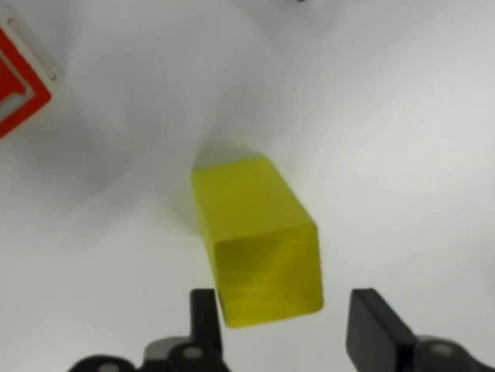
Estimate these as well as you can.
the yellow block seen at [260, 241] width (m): 0.03
